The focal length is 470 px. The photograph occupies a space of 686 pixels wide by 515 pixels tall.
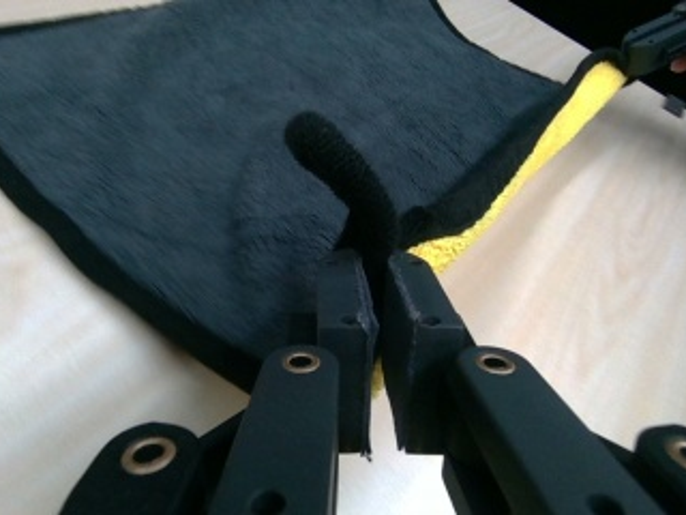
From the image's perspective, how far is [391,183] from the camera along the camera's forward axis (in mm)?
248

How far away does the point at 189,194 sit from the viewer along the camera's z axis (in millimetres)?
202

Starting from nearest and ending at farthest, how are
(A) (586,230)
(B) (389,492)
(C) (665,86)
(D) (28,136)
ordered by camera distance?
1. (B) (389,492)
2. (D) (28,136)
3. (A) (586,230)
4. (C) (665,86)

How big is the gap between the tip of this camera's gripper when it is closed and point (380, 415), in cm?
7.4

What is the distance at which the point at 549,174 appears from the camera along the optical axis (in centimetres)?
31.8

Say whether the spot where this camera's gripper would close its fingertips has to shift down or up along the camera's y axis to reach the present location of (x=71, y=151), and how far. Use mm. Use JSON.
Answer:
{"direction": "up", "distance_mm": 52}

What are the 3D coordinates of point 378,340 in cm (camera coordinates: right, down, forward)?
(0.7, 1.8, 10.0)

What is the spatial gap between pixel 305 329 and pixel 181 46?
9.63 inches

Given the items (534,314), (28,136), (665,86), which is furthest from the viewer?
(665,86)

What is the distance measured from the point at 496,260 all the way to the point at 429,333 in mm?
178

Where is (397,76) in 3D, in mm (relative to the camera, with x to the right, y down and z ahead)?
(38, -127, 327)

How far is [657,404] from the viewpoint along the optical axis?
0.214 metres

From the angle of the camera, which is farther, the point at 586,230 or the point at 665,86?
the point at 665,86

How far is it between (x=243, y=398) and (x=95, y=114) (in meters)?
0.154

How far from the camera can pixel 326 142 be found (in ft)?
0.303

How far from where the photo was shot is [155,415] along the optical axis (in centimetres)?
14.1

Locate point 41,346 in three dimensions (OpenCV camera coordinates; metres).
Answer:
(-0.095, 0.028, 0.142)

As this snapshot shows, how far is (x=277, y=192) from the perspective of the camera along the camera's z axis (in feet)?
0.701

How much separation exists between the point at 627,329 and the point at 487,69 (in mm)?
241

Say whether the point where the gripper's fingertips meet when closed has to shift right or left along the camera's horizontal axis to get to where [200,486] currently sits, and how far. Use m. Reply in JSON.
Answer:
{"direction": "left", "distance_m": 0.024}

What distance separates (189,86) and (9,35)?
92mm

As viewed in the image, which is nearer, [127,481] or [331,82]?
[127,481]

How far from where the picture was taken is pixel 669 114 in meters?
0.478

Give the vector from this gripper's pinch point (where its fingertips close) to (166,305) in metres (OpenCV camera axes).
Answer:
(-0.070, 0.011, 0.051)

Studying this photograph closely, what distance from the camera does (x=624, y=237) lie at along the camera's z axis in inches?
11.66

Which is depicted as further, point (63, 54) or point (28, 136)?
point (63, 54)

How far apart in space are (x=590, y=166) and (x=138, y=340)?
329 millimetres
